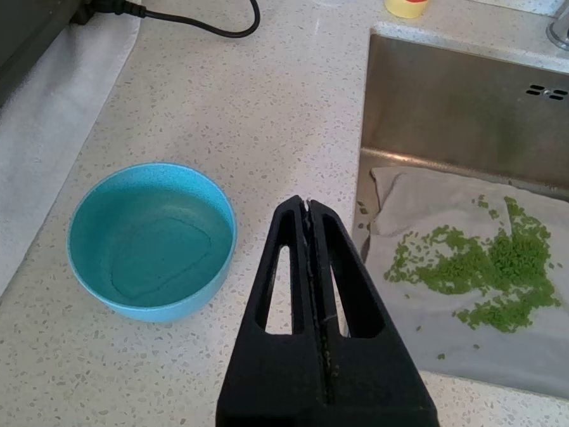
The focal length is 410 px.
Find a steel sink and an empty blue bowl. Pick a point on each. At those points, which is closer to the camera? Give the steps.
Steel sink: pixel (462, 127), depth ≈ 59.1 cm
Empty blue bowl: pixel (151, 241), depth ≈ 31.5 cm
Compare the depths: 31.5 < 59.1
Answer: empty blue bowl
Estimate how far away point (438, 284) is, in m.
0.548
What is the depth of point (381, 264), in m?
0.558
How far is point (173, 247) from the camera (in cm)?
31.5
